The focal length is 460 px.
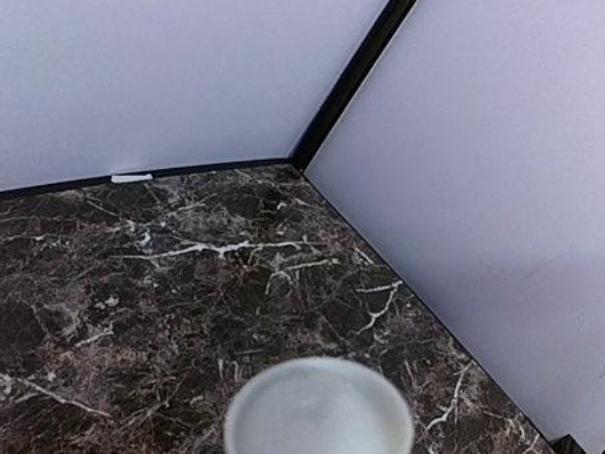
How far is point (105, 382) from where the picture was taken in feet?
1.19

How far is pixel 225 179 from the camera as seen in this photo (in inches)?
27.33

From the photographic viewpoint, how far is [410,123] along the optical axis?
2.497 feet

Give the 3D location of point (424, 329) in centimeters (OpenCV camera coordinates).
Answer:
(18.6, 15.4, 66.5)

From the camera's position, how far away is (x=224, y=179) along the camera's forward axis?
2.278 feet

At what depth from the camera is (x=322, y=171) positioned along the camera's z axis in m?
0.90

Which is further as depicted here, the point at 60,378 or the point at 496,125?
the point at 496,125

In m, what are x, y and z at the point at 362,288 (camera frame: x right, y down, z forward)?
(0.088, 0.089, 0.663)

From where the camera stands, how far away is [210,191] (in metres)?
0.66

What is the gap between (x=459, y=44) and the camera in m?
0.68

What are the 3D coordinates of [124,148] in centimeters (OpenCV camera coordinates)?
(-23.8, -10.7, 57.7)

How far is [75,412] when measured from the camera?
1.075ft

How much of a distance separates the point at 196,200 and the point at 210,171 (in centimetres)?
8.3

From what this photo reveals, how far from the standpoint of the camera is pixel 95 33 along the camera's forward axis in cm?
42.6

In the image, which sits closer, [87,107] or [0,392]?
[0,392]

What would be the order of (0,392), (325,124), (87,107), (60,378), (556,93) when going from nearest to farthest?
(0,392) → (60,378) → (87,107) → (556,93) → (325,124)

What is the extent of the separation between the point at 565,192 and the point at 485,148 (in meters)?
0.15

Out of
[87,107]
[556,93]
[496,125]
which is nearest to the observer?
[87,107]

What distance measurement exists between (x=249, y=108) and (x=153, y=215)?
0.25 meters

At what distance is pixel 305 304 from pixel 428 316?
23.6cm

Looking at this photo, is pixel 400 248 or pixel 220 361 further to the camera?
pixel 400 248

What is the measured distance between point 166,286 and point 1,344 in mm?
193

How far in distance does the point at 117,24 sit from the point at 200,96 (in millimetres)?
186
